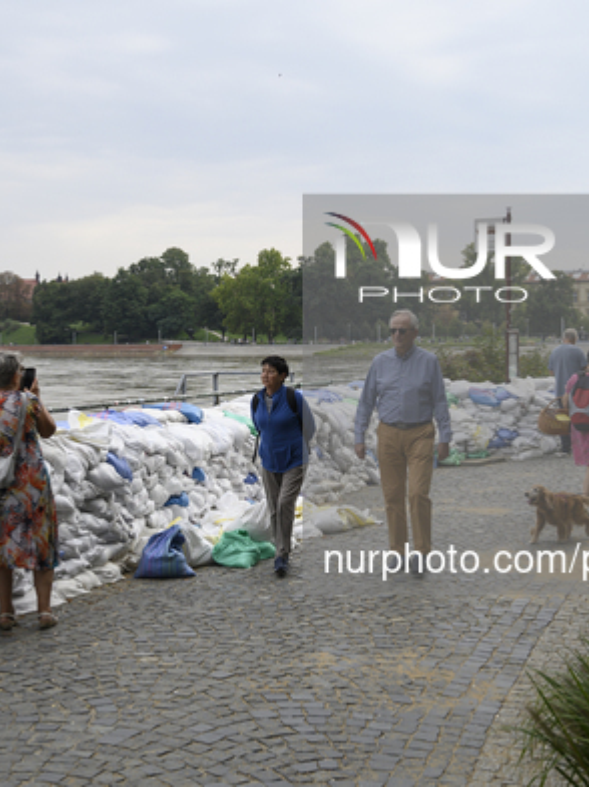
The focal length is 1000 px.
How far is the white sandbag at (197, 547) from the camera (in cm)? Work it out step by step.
Edge pixels: (185, 521), (193, 567)
True size ≈ 33.6 cm
Size in the image = sqrt((193 - 185)^2 + (567 - 521)^2) = 47 px
Distance from the camera = focal length * true size / size in the image = 1000 * 33.6 / 47 = 714.9 cm
